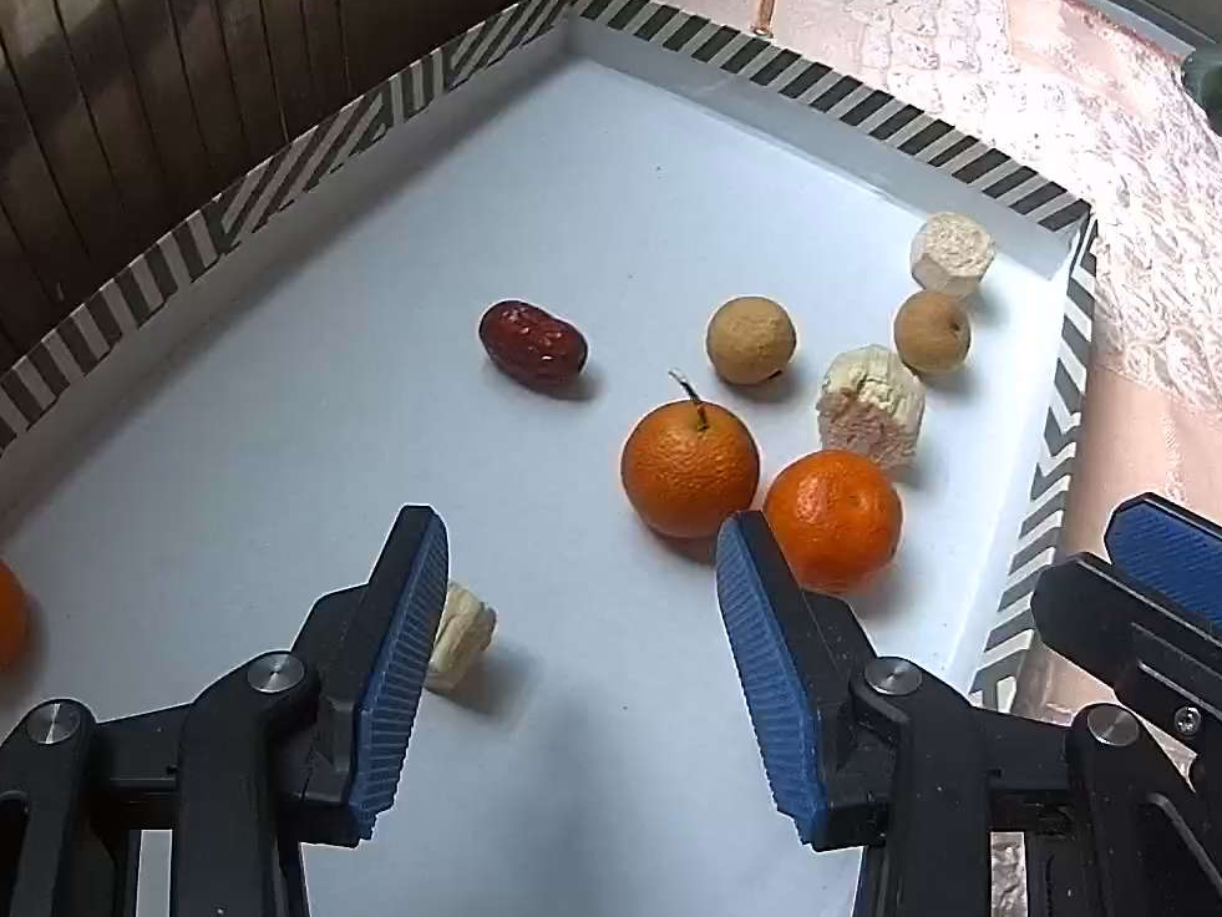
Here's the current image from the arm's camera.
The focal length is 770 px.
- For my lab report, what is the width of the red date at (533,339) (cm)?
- Roughly 2.0 centimetres.
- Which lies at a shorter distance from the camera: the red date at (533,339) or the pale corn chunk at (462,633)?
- The pale corn chunk.
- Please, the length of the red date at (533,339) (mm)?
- Roughly 29 millimetres.
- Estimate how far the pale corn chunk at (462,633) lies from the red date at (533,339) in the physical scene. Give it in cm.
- Roughly 7.9 centimetres.
